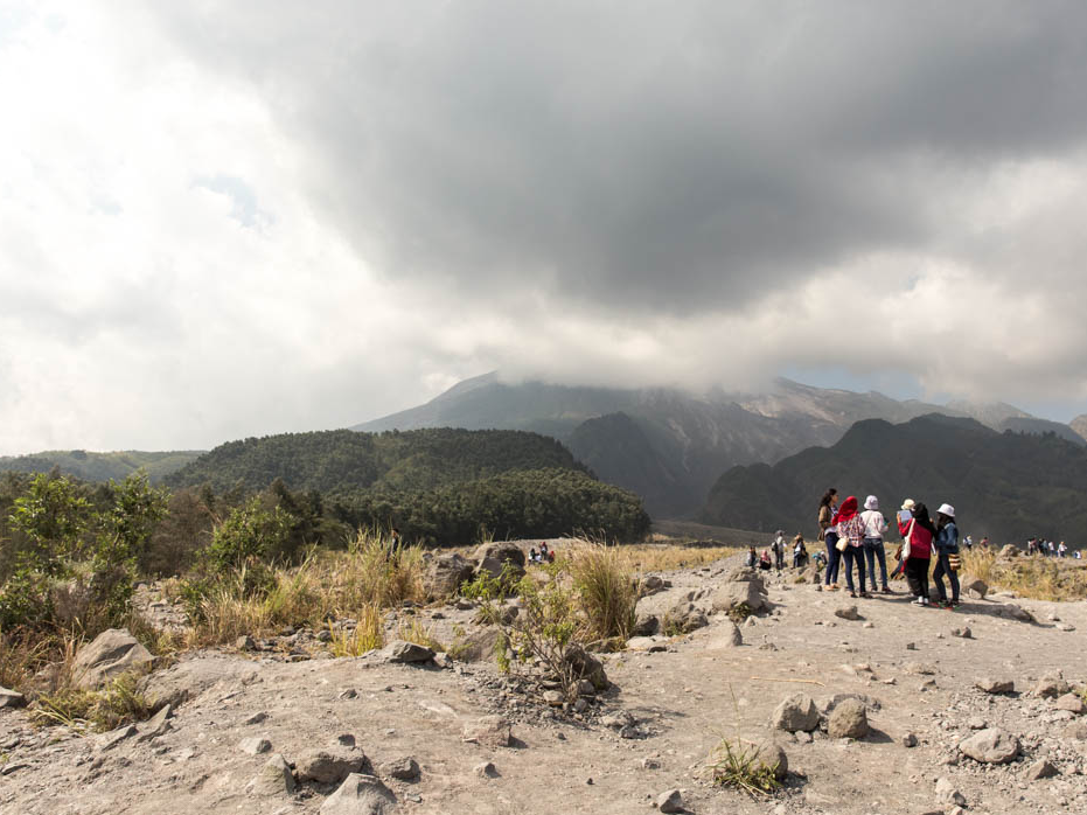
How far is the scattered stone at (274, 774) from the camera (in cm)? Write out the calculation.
Edges: (249, 783), (295, 783)
True size: about 28.1 cm
Size in pixels = 295 - 249 = 46 px
Focal length: about 630 px
Distance = focal length * true size / size in pixels = 630 * 28.1 / 46 = 384.8 cm
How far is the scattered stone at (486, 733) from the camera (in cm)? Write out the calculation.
Edges: (463, 727), (511, 733)
True size: about 36.9 cm
Size in pixels = sqrt((511 - 463)^2 + (733 - 727)^2) = 48 px
Distance = focal length * true size / size in pixels = 630 * 36.9 / 48 = 484.3 cm
